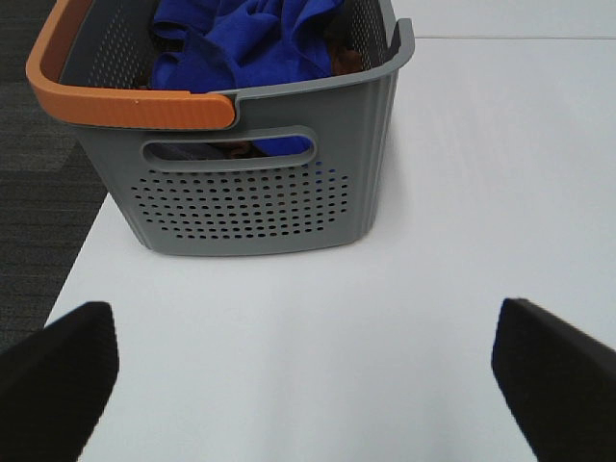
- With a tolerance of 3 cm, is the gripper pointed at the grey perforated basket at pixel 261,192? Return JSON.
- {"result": false}
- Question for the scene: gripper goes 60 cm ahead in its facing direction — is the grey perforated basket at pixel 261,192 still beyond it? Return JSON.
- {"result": false}
